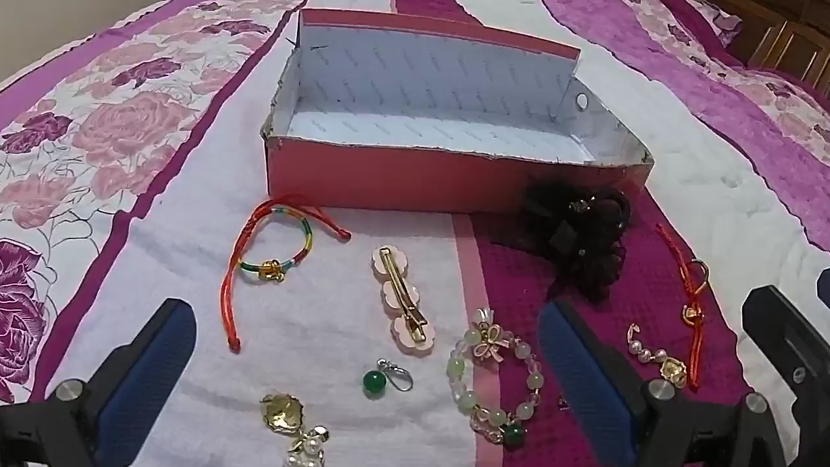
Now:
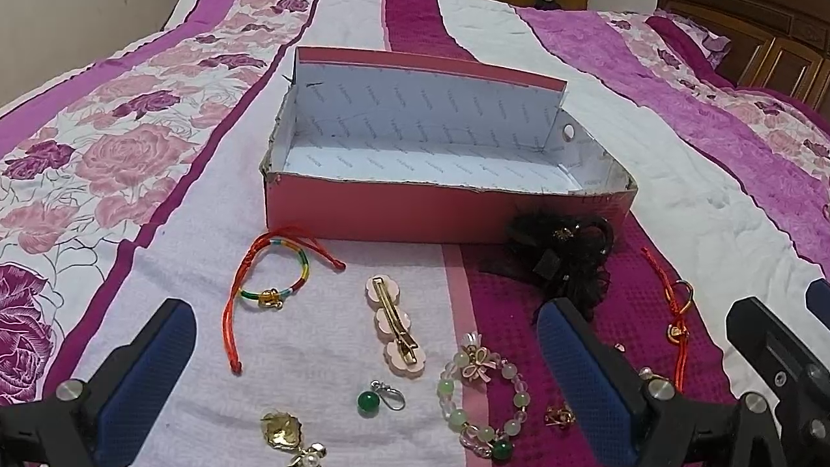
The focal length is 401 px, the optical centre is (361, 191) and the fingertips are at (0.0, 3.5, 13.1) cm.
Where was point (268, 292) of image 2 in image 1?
[269, 263]
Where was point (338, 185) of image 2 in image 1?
[343, 150]
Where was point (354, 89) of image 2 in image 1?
[359, 52]
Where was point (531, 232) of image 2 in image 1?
[546, 202]
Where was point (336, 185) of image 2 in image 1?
[341, 150]
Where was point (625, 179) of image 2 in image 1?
[640, 152]
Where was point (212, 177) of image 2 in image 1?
[212, 144]
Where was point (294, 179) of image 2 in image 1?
[296, 143]
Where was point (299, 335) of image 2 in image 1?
[301, 309]
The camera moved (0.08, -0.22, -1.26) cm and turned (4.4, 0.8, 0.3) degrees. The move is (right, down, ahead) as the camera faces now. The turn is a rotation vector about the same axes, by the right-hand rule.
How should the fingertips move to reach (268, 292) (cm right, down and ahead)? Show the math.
Same point in image 1: (269, 263)
Lens distortion: small
With the camera's turn undone = (269, 263) rotated by (-4.4, -0.8, -0.3) degrees = (262, 296)
Shift in x = 262 − 268 = -6 px, too small to triangulate
Depth by eye ≈ 21.1 cm
Right of the camera ≈ -5.1 cm
Down from the camera ≈ 5.5 cm
Offset = (right, down, depth) − fingertips = (-5.1, 5.5, 21.1) − (0.0, 3.5, 13.1) = (-5.1, 2.0, 8.0) cm
Between the fingers? no
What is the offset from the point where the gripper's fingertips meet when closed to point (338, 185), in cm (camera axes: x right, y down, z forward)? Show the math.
Same point in image 1: (343, 150)
Lens distortion: small
With the camera's turn undone = (343, 150) rotated by (-4.4, -0.8, -0.3) degrees = (337, 181)
Shift in y = 181 − 185 = -4 px, too small to triangulate
Depth by eye ≈ 23.1 cm
Right of the camera = (x − centre x) × depth / focal length = (338 − 361) × 23.1 / 401 = -1.3 cm
Down from the camera = (y − centre y) × depth / focal length = (185 − 191) × 23.1 / 401 = -0.3 cm
Offset = (right, down, depth) − fingertips = (-1.3, -0.3, 23.1) − (0.0, 3.5, 13.1) = (-1.3, -3.8, 10.0) cm
Between the fingers? no
